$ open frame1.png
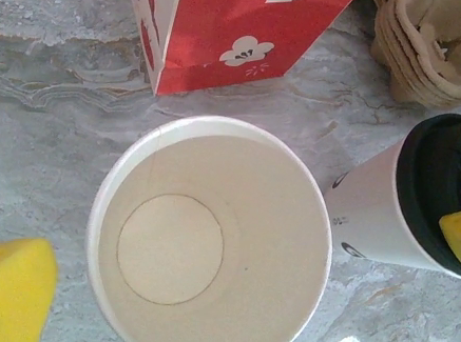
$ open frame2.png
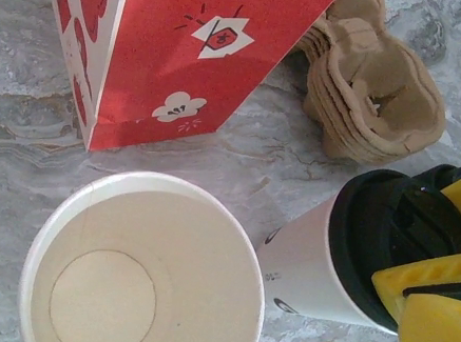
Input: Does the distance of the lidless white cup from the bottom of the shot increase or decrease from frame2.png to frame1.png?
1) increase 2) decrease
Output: 1
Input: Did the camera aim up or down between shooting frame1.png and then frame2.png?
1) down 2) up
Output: 2
